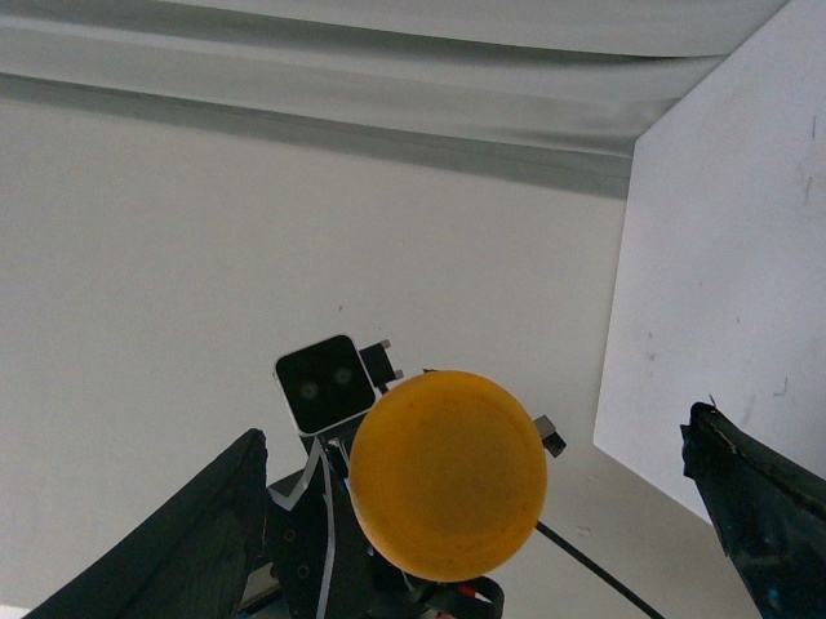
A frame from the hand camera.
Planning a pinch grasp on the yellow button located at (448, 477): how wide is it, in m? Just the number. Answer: 0.037
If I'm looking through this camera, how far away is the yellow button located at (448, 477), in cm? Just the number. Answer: 9.3
